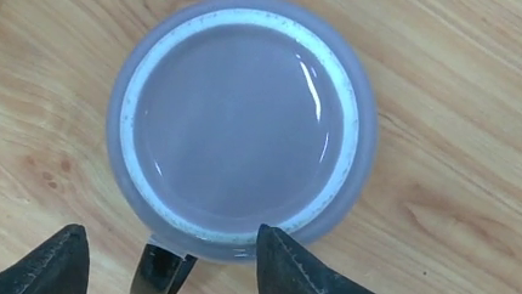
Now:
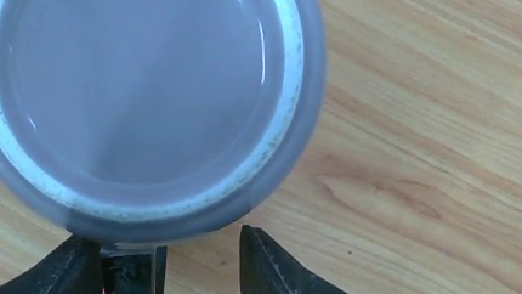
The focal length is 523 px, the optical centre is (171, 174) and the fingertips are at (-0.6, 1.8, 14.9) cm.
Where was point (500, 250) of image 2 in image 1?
out of view
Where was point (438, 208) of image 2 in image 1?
[513, 247]
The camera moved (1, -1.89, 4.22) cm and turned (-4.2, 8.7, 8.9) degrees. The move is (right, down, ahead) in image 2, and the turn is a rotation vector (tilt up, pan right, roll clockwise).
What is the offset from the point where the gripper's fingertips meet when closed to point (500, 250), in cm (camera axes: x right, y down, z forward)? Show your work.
Match in image 1: out of view, so can't triangulate
Depth ~ 19.7 cm
Right of the camera = (x - centre x) * depth / focal length = (500 - 171) * 19.7 / 523 = 12.4 cm
Down from the camera = (y - centre y) * depth / focal length = (250 - 174) * 19.7 / 523 = 2.9 cm
Offset = (right, down, depth) - fingertips = (12.4, 2.9, 19.7) - (-0.6, 1.8, 14.9) = (13.0, 1.1, 4.8) cm
Would closing now pinch that exact spot? no
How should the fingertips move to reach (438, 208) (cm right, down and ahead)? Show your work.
Match in image 1: (513, 247)
Lens distortion: small
With the camera's turn undone = (513, 247) rotated by (4.2, -8.7, -8.9) degrees = (412, 161)
Disparity in y = 161 - 208 = -47 px
Pixels from centre = 161 - 174 = -13 px
Depth = (focal length * move down - pixels from centre * move ahead) / disparity = (523 * (-1.89) - (-13) * 4.22) / (-47) = (-988.47 - (-54.86)) / (-47) = -933.61 / (-47) = 19.9 cm
Right of the camera = (x - centre x) * depth / focal length = (438 - 171) * 19.9 / 523 = 10.2 cm
Down from the camera = (y - centre y) * depth / focal length = (208 - 174) * 19.9 / 523 = 1.3 cm
Offset = (right, down, depth) - fingertips = (10.2, 1.3, 19.9) - (-0.6, 1.8, 14.9) = (10.8, -0.5, 5.0) cm
Would closing now pinch that exact spot? no
